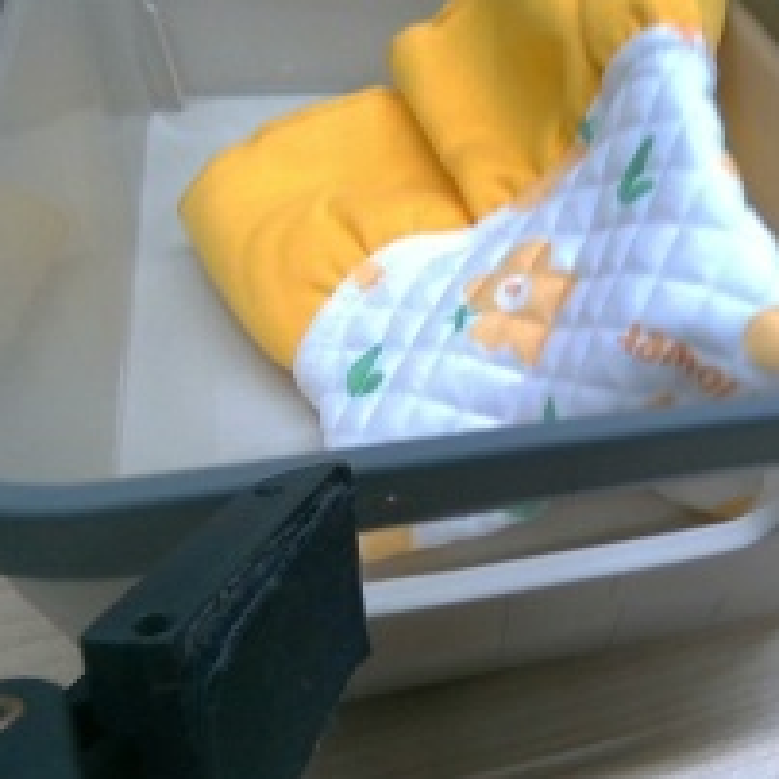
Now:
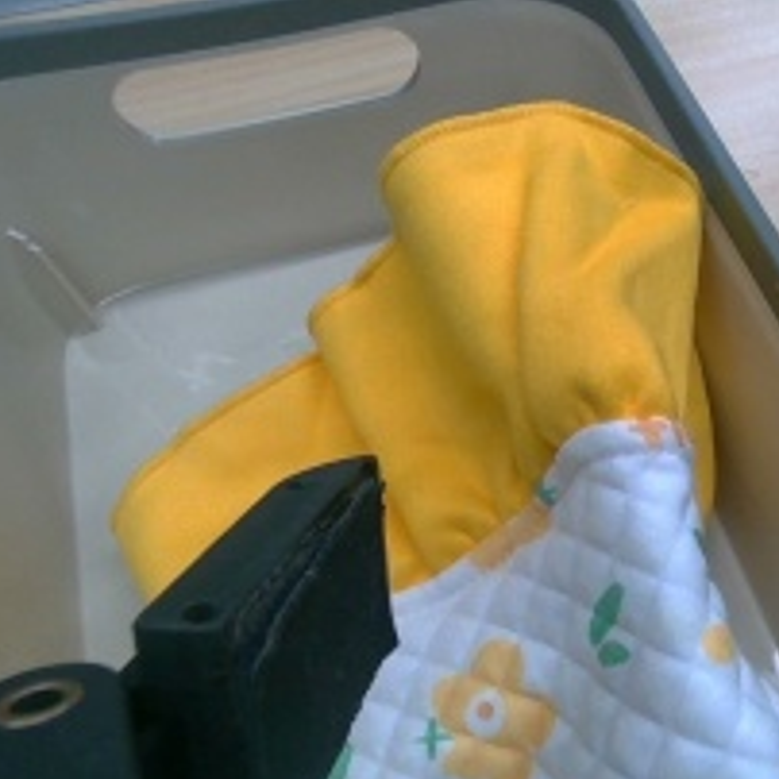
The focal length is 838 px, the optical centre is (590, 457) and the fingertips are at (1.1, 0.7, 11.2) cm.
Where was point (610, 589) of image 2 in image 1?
[641, 147]
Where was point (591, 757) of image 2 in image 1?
[611, 277]
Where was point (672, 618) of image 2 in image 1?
[694, 143]
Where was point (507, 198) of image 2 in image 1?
out of view
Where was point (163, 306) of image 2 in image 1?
[243, 106]
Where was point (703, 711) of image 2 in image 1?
[714, 204]
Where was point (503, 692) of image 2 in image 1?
[531, 275]
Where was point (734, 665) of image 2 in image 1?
[740, 184]
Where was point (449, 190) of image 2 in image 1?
out of view
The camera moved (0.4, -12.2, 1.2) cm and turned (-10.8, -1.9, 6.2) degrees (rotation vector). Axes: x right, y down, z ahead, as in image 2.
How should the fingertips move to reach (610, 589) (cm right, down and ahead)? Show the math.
In image 1: (641, 147)
Lens distortion: small
Corrected for the turn = (641, 147) rotated by (10.8, 1.9, -6.2) degrees = (629, -55)
Shift in y = -55 - 589 = -644 px
Pixels from centre = -55 - 457 = -512 px
Depth = (focal length * move down - pixels from centre * move ahead) / shift = (838 * (-12.2) - (-512) * 1.2) / (-644) = (-10223.6 - (-614.4)) / (-644) = -9609.2 / (-644) = 14.9 cm
Right of the camera = (x - centre x) * depth / focal length = (610 - 590) * 14.9 / 838 = 0.4 cm
Down from the camera = (y - centre y) * depth / focal length = (589 - 457) * 14.9 / 838 = 2.3 cm
Offset = (right, down, depth) - fingertips = (0.4, 2.3, 14.9) - (1.1, 0.7, 11.2) = (-0.7, 1.6, 3.7) cm
Is that point where the fingertips would close? no
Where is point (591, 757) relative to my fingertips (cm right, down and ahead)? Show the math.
In image 1: (611, 277)
Lens distortion: small
Corrected for the turn = (611, 277) rotated by (10.8, 1.9, -6.2) degrees = (611, 100)
Shift in y = 100 - 757 = -657 px
Pixels from centre = 100 - 457 = -357 px
Depth = (focal length * move down - pixels from centre * move ahead) / shift = (838 * (-12.2) - (-357) * 1.2) / (-657) = (-10223.6 - (-428.4)) / (-657) = -9795.2 / (-657) = 14.9 cm
Right of the camera = (x - centre x) * depth / focal length = (591 - 590) * 14.9 / 838 = 0.0 cm
Down from the camera = (y - centre y) * depth / focal length = (757 - 457) * 14.9 / 838 = 5.3 cm
Offset = (right, down, depth) - fingertips = (0.0, 5.3, 14.9) - (1.1, 0.7, 11.2) = (-1.1, 4.6, 3.7) cm
Is that point where the fingertips would close? no
